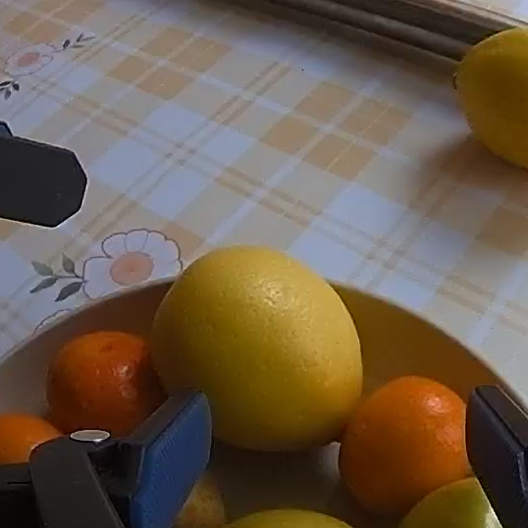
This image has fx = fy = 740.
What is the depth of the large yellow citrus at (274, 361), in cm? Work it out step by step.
True size ≈ 6.0 cm
Opposite edges: (179, 277), (344, 423)
Size in the image = √((344 − 179)² + (423 − 277)²) = 220 px
Depth = focal length × true size ÷ size in the image = 740 × 6.0 ÷ 220 = 20.2 cm
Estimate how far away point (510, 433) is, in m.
0.105
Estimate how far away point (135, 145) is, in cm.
31.8
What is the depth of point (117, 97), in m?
0.344
